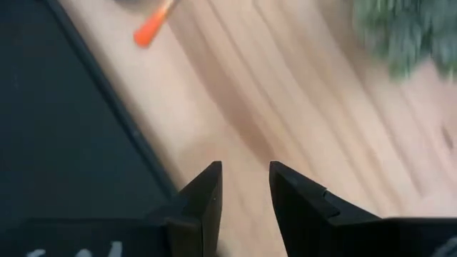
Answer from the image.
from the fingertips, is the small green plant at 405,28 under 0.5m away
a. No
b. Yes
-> b
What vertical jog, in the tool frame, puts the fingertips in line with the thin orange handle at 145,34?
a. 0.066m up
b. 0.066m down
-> a
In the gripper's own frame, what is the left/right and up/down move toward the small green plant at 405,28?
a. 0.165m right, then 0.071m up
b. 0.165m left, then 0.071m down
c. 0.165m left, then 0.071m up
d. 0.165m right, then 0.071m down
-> a
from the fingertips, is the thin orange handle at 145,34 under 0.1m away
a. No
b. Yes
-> a
